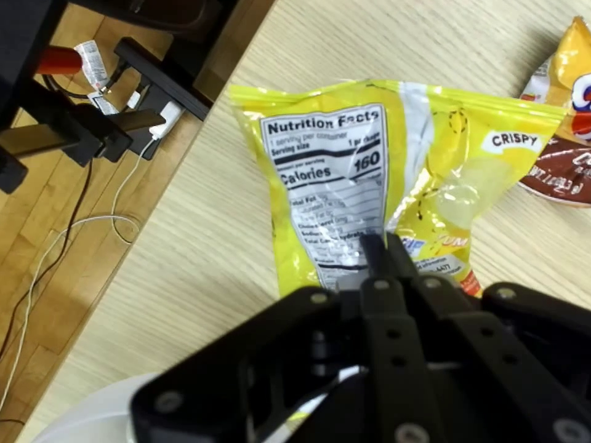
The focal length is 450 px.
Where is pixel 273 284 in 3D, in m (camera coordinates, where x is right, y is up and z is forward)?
(-0.016, -0.044, 0.316)

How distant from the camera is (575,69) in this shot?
0.245 m

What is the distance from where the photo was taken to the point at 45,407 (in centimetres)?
34.5

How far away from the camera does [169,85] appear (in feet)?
2.998

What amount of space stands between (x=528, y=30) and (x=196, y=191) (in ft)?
0.747

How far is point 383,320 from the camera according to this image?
0.338ft

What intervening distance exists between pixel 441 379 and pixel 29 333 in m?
1.464

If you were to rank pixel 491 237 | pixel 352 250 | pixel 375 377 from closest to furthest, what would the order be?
pixel 375 377, pixel 352 250, pixel 491 237

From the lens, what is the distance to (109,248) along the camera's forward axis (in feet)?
3.968

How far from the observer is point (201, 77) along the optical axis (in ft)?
3.390

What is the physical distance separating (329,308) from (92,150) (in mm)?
239

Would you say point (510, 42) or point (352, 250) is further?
point (510, 42)

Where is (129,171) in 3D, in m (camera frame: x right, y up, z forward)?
(-0.415, 0.126, 1.134)

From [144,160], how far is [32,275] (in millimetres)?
461

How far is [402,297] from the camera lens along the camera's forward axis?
0.400 ft

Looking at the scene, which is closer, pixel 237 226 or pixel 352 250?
pixel 352 250

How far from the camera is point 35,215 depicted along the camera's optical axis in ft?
3.828

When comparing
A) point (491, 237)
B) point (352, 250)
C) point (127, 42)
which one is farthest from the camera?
point (127, 42)

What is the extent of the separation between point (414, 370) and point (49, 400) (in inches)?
13.73

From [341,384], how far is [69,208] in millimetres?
1223

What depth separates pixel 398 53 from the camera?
0.273 metres

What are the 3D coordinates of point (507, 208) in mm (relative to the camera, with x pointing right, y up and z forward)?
(140, 8, 298)

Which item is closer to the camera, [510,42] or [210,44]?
[510,42]
